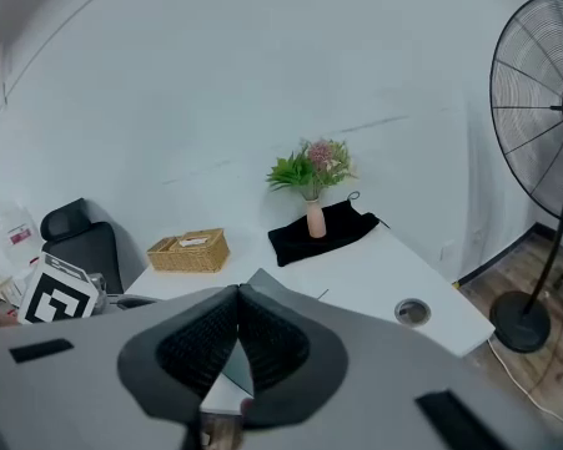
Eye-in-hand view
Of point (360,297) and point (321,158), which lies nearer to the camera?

point (360,297)

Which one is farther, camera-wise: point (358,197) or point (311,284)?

point (358,197)

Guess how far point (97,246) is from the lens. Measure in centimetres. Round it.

61

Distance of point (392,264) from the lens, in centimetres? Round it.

44

